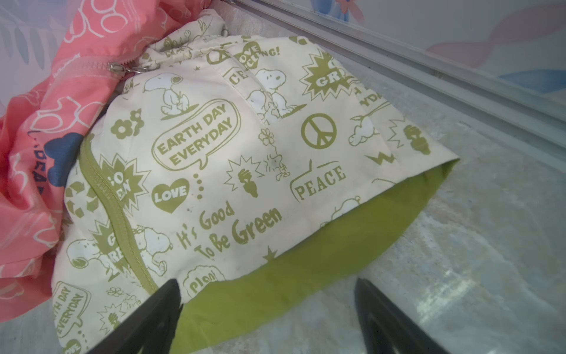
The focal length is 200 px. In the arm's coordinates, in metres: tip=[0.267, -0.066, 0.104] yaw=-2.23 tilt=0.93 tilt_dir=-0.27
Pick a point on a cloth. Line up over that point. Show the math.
Cloth: pixel (236, 148)
Going straight down, the gripper lands at: (313, 276)
Error right in the picture: about -0.043 m
Error up in the picture: about 0.096 m
Picture right, in the arm's axes = (cos(yaw), sin(yaw)) = (cos(-2.23), sin(-2.23)) = (-0.612, -0.790)
Picture up, in the arm's axes = (-sin(yaw), cos(yaw)) = (0.790, -0.612)
Move = error right * picture right + error up * picture up = -0.043 * (-0.612, -0.790) + 0.096 * (0.790, -0.612) = (0.102, -0.025) m
New position = tip + move = (0.267, -0.066) + (0.102, -0.025) = (0.369, -0.091) m
Distance to move = sqrt(0.102^2 + (-0.025)^2) = 0.105 m
Lined up before moving (within 0.02 m)? 0.105 >= 0.02, so no
